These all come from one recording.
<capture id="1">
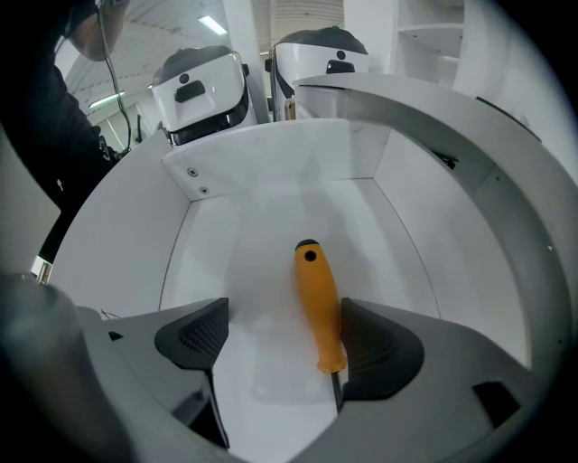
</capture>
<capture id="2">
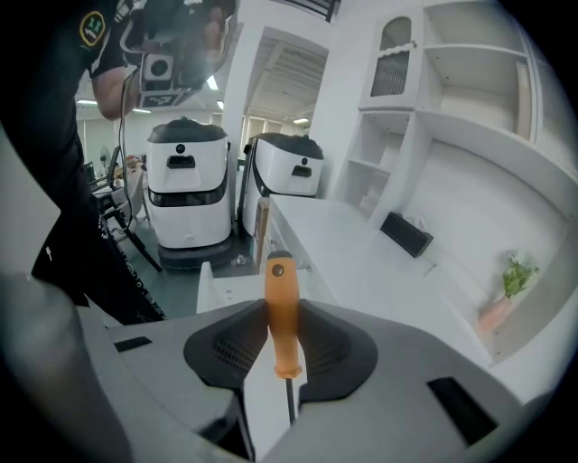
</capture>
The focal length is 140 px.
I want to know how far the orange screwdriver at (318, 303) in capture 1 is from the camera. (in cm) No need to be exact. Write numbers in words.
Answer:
Nine centimetres
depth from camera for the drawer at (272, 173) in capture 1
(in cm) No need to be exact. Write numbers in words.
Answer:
Seventeen centimetres
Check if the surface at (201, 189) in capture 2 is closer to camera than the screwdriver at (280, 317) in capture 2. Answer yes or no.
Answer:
No
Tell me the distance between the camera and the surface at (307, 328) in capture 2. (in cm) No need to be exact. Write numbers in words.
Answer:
Nine centimetres
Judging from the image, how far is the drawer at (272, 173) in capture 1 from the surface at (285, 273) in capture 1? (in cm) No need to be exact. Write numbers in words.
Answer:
Twelve centimetres
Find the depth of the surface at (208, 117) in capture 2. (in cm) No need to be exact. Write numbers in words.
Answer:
Two hundred ninety-eight centimetres
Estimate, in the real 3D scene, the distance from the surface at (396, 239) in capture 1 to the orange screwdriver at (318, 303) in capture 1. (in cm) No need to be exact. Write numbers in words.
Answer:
Eleven centimetres
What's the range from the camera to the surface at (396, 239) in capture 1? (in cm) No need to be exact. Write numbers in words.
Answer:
Thirteen centimetres
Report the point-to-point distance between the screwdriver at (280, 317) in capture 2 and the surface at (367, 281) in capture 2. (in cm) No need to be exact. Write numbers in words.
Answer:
Twenty-eight centimetres
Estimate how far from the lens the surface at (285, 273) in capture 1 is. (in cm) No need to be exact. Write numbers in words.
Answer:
Twelve centimetres
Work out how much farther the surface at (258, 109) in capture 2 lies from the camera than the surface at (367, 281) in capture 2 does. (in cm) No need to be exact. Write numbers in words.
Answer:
Three hundred twenty-three centimetres
